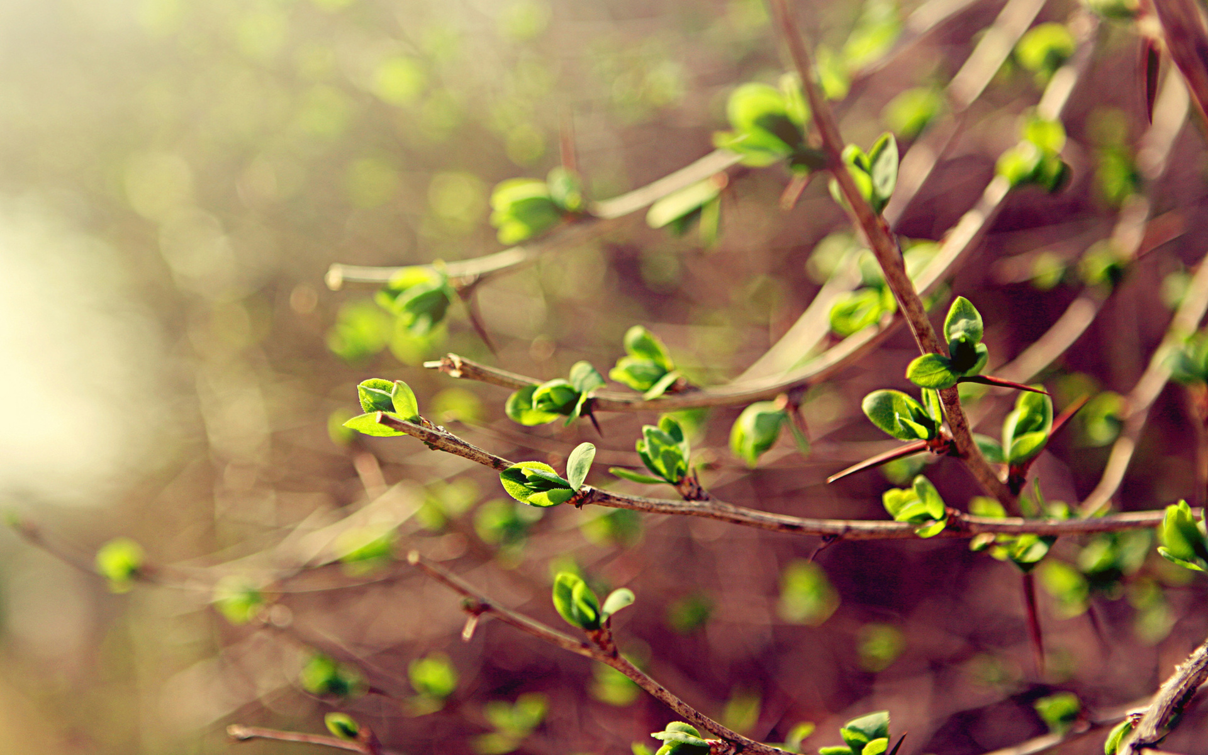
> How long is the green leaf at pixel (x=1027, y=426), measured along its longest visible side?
0.4 in
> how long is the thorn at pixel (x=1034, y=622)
0.7 in
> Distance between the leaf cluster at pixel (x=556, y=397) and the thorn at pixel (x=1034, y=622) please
3.5 in
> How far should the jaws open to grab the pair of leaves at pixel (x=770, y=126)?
0.5 in
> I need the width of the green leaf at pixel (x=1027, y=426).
0.3 in
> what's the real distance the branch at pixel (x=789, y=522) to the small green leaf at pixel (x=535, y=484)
1.4 in
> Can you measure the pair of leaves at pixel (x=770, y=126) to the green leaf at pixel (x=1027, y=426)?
2.4 in
